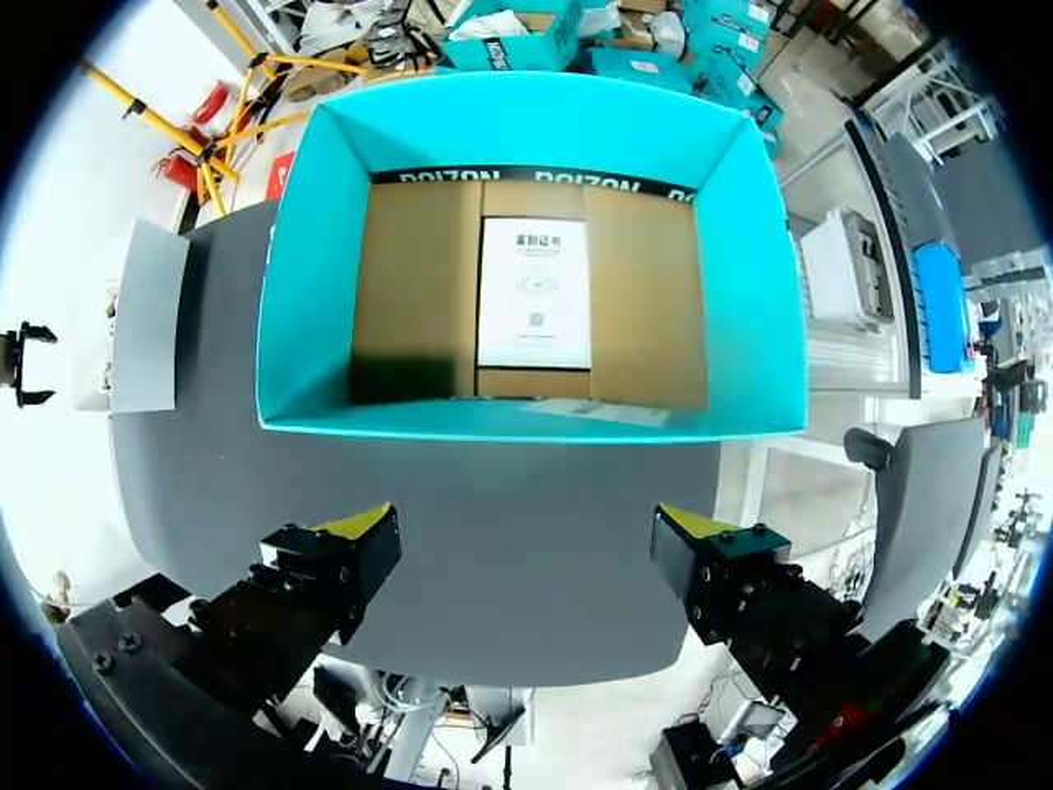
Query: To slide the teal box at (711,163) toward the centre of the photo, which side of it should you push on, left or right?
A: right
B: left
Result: A
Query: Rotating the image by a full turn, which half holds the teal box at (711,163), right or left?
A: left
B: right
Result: B
